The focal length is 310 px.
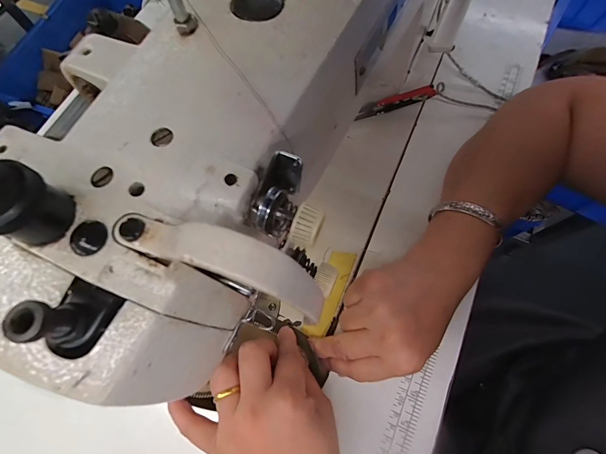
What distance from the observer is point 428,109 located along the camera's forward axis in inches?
14.34

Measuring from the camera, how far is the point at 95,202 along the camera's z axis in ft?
0.33

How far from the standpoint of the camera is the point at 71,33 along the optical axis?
1029 millimetres

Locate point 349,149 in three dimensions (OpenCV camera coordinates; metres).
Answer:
(0.054, -0.090, 0.356)

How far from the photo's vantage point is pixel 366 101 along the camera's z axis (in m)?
0.36

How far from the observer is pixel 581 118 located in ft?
0.87

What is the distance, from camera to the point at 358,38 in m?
0.14

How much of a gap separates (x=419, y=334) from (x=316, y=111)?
174 mm

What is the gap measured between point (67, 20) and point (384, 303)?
1338 millimetres

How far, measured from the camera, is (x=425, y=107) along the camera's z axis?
364mm

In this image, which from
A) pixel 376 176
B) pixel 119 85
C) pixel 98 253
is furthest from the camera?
pixel 376 176

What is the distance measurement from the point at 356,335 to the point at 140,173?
0.20 m

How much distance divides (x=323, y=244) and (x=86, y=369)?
249 millimetres

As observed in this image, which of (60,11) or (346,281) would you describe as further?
(60,11)

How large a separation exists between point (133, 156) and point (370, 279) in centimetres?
18.2

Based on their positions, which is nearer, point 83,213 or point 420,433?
point 83,213

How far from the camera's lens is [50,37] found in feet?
3.29

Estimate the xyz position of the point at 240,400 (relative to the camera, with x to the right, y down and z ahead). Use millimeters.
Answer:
(-43, 120, 216)

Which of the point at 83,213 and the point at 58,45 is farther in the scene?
the point at 58,45

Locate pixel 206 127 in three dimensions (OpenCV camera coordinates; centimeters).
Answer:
(-3.4, -3.5, 11.0)

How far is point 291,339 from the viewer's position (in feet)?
0.90

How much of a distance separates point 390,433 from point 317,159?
0.817ft

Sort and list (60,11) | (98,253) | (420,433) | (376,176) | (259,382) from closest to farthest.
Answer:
(98,253), (259,382), (420,433), (376,176), (60,11)
